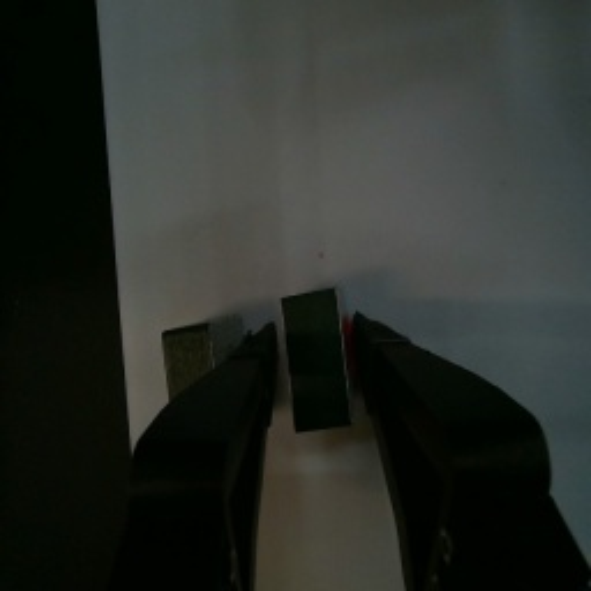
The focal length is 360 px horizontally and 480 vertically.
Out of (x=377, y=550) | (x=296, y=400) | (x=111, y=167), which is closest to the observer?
(x=296, y=400)

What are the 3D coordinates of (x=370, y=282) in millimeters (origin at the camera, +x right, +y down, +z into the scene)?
(30, -4, 152)

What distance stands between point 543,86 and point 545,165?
23 millimetres

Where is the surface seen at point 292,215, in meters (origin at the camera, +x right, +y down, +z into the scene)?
(-0.003, -0.026, 0.158)

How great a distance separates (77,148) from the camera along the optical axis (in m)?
0.179

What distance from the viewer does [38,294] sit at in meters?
0.185

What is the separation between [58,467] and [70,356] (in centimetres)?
4.4

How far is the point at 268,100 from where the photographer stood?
0.159 meters

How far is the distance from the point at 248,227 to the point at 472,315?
0.322 ft

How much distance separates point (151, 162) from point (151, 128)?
12mm

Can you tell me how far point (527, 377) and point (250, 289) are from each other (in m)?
0.117

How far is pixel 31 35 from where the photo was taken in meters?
0.184

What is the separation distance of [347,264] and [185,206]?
7.7 centimetres

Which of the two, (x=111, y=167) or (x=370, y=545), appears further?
(x=111, y=167)

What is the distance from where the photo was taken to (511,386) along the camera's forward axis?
0.466ft

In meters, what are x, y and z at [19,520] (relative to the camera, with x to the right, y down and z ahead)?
(-0.148, 0.089, 0.190)

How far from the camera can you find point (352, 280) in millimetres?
153

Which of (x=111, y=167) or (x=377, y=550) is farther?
(x=111, y=167)

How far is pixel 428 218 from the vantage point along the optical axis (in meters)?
0.147

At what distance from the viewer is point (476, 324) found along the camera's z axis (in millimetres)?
144

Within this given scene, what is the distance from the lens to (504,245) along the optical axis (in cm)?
14.1

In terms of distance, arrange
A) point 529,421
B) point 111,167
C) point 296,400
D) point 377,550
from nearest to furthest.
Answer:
point 529,421, point 296,400, point 377,550, point 111,167

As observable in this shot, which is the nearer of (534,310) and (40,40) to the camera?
(534,310)
